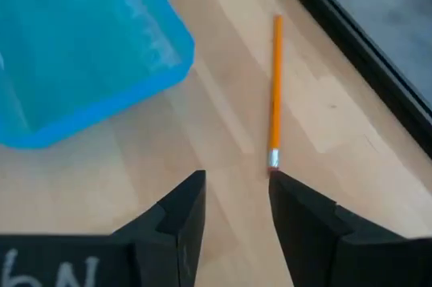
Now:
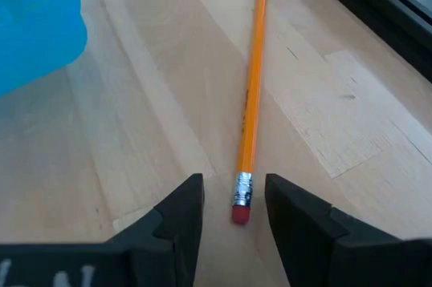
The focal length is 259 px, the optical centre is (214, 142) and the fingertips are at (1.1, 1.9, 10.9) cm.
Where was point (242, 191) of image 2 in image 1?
[274, 160]
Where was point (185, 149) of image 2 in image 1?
[238, 135]
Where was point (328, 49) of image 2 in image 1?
[321, 74]
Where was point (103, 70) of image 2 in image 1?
[187, 88]
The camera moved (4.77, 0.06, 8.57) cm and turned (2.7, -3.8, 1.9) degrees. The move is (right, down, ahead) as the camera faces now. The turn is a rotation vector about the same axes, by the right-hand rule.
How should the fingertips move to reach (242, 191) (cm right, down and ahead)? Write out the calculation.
Same point in image 1: (274, 160)
Lens distortion: small
With the camera's turn undone = (274, 160) rotated by (-2.7, 3.8, -1.9) degrees = (293, 170)
Disparity in x = 293 - 242 = 51 px
Pixels from centre = 293 - 214 = 79 px
Depth = (focal length × move right - pixels from centre × move ahead) / disparity = (259 × 4.77 - 79 × 8.57) / 51 = (1235.43 - 677.03) / 51 = 558.4 / 51 = 10.9 cm
Right of the camera = (x - centre x) × depth / focal length = (242 - 214) × 10.9 / 259 = 1.2 cm
Down from the camera = (y - centre y) × depth / focal length = (191 - 142) × 10.9 / 259 = 2.1 cm
From the fingertips = (right, down, depth) - fingertips = (1.2, 2.1, 10.9) - (1.1, 1.9, 10.9) = (0.1, 0.2, 0.0) cm
Between the fingers? yes
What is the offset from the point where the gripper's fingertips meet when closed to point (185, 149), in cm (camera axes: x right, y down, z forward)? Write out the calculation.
Same point in image 1: (238, 135)
Lens distortion: small
With the camera's turn undone = (238, 135) rotated by (-2.7, 3.8, -1.9) degrees = (255, 146)
Disparity in x = 255 - 185 = 70 px
Pixels from centre = 255 - 214 = 41 px
Depth = (focal length × move right - pixels from centre × move ahead) / disparity = (259 × 4.77 - 41 × 8.57) / 70 = (1235.43 - 351.37) / 70 = 884.06 / 70 = 12.6 cm
Right of the camera = (x - centre x) × depth / focal length = (185 - 214) × 12.6 / 259 = -1.4 cm
Down from the camera = (y - centre y) × depth / focal length = (149 - 142) × 12.6 / 259 = 0.3 cm
From the fingertips = (right, down, depth) - fingertips = (-1.4, 0.3, 12.6) - (1.1, 1.9, 10.9) = (-2.5, -1.6, 1.7) cm
Between the fingers? no
